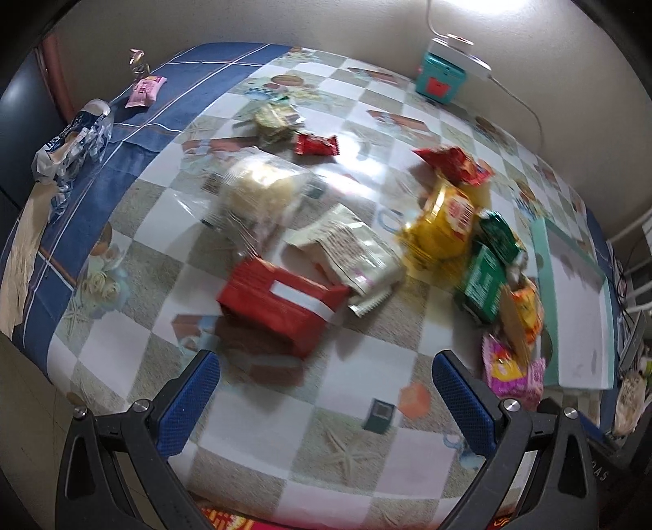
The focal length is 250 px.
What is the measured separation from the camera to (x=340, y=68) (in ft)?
1.110

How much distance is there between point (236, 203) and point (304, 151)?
112 mm

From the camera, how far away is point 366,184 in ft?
0.774

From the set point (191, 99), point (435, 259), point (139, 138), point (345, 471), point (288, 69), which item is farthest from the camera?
point (288, 69)

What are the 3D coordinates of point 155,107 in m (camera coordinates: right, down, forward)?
(-0.258, -0.263, 0.245)

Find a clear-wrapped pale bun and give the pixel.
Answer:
(261, 196)

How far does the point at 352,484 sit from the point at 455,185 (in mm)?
297

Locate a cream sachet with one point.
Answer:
(351,253)

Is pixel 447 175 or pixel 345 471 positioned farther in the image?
pixel 447 175

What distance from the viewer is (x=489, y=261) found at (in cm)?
20.0

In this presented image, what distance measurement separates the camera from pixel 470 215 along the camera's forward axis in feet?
0.632

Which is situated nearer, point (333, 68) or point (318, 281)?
point (318, 281)

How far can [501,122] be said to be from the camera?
36.8 cm

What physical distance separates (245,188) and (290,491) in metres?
0.219

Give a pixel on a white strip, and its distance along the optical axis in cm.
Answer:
(301, 300), 15.5 cm

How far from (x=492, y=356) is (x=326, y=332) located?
14.3 cm

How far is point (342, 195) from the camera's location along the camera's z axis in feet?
0.743

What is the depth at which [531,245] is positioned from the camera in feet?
0.854

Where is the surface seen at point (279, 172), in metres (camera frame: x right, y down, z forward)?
(-0.035, -0.083, 0.178)

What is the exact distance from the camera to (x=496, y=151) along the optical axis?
0.327 metres
